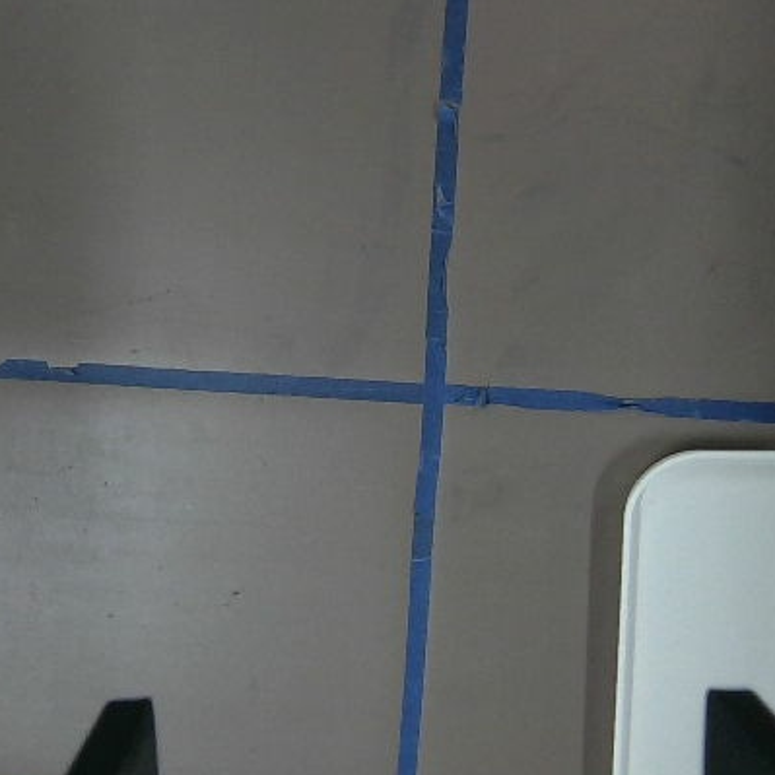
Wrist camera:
<question>How far do I need to slide sideways to line up with the plate at pixel (x=774, y=568) in cm?</question>
<answer>right 18.9</answer>
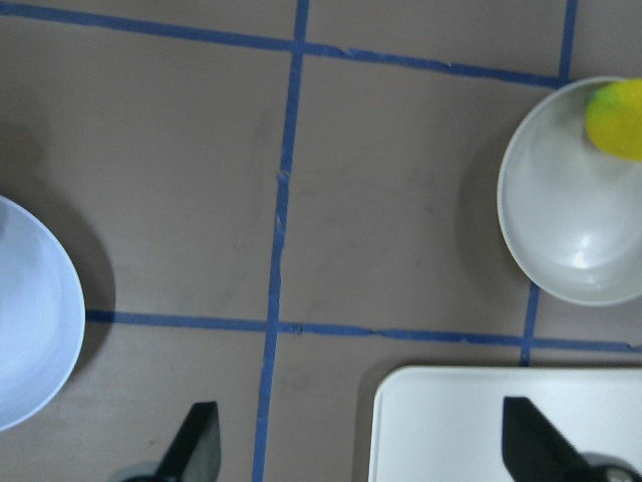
<question>How far do I need to slide sideways to line up with the plate at pixel (x=569, y=198) in cm?</question>
<answer>right 21.0</answer>
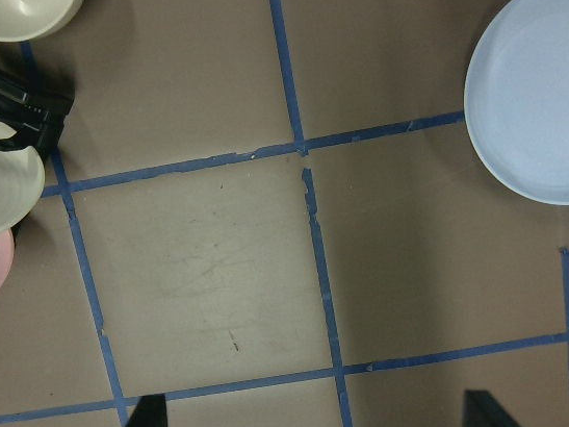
<question>How far do I need to slide sideways to line up with the plate at pixel (x=535, y=73) in cm?</question>
<answer>right 22.6</answer>
